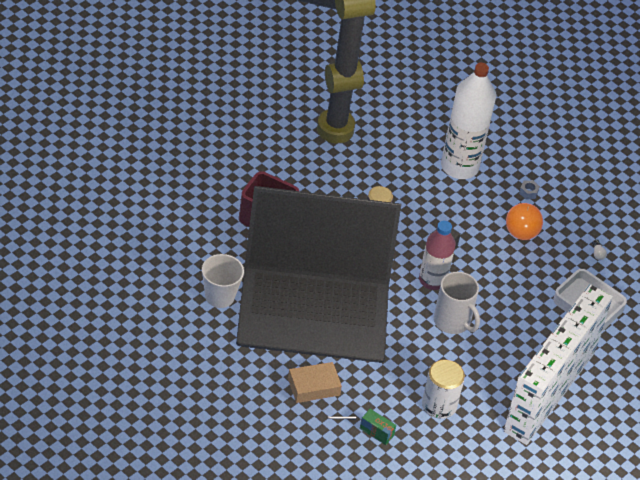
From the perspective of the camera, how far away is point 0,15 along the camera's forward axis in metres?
5.51

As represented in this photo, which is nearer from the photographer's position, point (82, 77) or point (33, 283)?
point (33, 283)

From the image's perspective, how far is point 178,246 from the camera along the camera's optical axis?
510.9cm

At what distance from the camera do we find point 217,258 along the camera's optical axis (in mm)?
4994

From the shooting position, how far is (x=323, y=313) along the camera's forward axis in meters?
5.01

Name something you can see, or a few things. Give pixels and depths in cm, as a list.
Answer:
- box (314, 382): 486.6 cm

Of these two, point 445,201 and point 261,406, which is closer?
point 261,406

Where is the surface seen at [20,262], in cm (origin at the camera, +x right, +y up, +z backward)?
(-63.5, -4.8, -503.2)

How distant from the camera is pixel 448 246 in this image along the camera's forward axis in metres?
5.01

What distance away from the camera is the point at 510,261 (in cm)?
518.3

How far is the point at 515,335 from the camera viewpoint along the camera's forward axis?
16.562 ft

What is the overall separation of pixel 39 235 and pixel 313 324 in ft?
2.05

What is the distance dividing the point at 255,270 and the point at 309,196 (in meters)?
0.21

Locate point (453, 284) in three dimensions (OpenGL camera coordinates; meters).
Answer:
(0.283, -0.094, -5.027)

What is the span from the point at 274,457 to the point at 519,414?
1.655 feet

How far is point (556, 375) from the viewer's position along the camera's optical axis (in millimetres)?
4771

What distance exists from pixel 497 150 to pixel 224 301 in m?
0.80
